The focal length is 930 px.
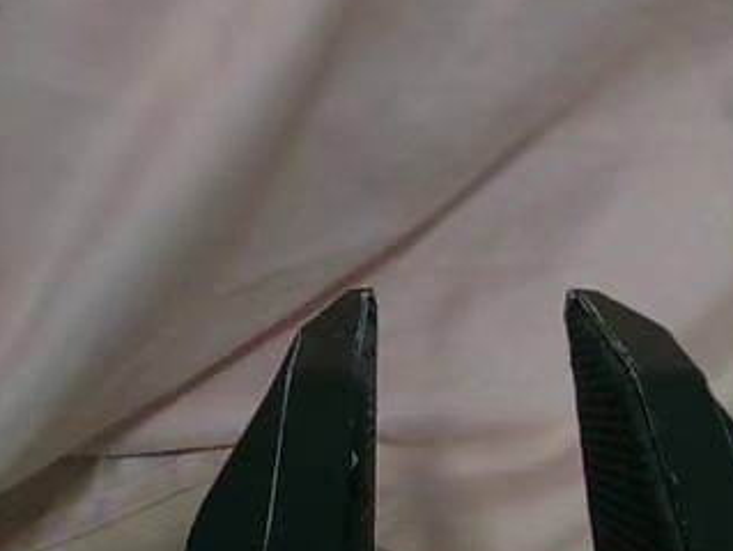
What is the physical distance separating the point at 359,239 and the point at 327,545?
14.3cm

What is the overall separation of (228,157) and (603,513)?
0.09 meters

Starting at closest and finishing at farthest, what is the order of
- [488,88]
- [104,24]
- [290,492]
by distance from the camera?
[290,492], [104,24], [488,88]

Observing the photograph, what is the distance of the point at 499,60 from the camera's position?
0.650ft

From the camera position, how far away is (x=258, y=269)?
196 mm

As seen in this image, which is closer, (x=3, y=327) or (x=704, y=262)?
(x=3, y=327)

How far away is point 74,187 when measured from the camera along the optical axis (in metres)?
0.15

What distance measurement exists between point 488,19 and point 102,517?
5.54 inches

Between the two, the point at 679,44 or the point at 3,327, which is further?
the point at 679,44

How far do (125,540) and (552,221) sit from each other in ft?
0.41

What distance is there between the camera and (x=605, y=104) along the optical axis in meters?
0.23

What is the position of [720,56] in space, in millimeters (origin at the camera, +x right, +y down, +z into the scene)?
(90, -56, 231)

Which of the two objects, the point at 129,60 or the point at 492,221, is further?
the point at 492,221

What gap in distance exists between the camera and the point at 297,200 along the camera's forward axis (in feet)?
0.62

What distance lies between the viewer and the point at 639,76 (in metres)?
0.23

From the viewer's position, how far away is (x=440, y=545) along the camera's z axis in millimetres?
209

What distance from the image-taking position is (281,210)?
18.7 centimetres

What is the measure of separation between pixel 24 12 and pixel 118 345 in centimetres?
6.1

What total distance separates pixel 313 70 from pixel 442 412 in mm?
89

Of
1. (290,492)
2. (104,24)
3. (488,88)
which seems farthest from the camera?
(488,88)

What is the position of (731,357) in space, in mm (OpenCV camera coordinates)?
(87, 19, 224)

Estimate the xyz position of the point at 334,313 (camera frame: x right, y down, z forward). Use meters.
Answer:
(-0.004, 0.004, 0.103)

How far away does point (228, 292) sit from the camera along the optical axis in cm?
19.3
